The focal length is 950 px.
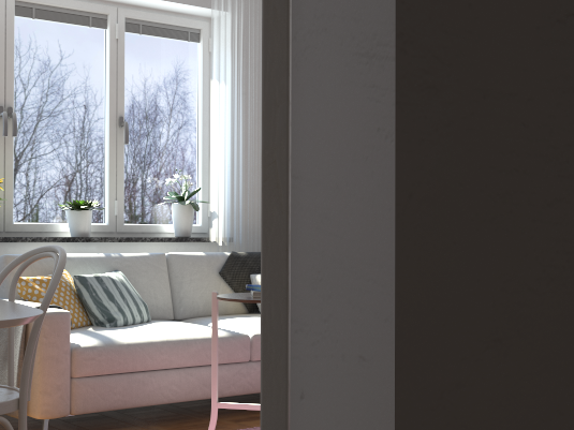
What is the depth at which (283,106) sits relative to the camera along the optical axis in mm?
674

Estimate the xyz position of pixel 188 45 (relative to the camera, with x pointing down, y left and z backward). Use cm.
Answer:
(-116, 67, -646)

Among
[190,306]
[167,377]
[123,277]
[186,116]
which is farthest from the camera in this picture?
[186,116]

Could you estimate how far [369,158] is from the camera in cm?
61

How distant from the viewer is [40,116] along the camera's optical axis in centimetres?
576

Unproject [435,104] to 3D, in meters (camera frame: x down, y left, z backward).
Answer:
(-0.07, -0.09, -0.62)

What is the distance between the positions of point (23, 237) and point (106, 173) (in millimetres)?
847

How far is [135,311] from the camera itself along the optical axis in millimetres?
5077

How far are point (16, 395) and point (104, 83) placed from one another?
377cm

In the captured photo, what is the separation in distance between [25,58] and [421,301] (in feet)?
17.9

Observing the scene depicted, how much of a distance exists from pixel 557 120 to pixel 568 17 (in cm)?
8

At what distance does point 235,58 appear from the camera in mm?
6289

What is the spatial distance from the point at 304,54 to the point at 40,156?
5.32 meters

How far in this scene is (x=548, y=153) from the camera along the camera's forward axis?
693 millimetres

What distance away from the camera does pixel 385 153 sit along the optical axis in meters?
0.60

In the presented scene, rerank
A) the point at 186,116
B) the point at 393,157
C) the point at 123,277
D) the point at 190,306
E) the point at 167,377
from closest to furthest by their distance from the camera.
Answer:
1. the point at 393,157
2. the point at 167,377
3. the point at 123,277
4. the point at 190,306
5. the point at 186,116

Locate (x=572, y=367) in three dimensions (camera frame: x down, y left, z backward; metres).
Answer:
(0.11, -0.21, -0.71)

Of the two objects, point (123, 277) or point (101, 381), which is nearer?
point (101, 381)

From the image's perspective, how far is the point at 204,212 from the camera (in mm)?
6483

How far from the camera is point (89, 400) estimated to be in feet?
14.4

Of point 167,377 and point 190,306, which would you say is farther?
point 190,306

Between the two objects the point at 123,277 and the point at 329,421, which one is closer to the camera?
the point at 329,421

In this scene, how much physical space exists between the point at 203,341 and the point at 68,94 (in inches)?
78.3
